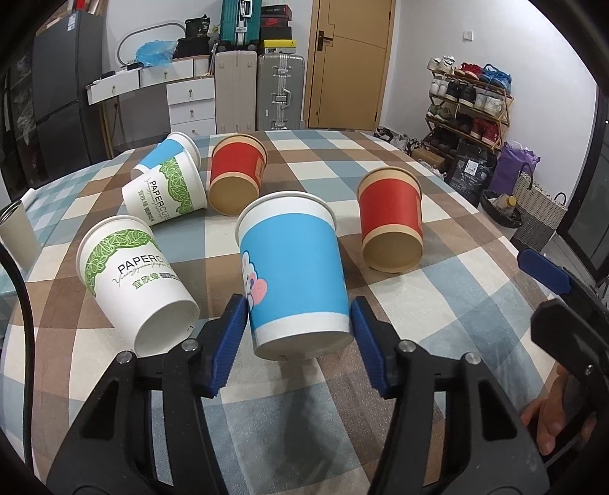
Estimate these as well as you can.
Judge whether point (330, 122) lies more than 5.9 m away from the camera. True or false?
False
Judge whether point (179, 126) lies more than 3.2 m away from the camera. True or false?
False
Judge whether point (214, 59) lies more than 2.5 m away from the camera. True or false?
False
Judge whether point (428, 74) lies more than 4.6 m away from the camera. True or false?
False
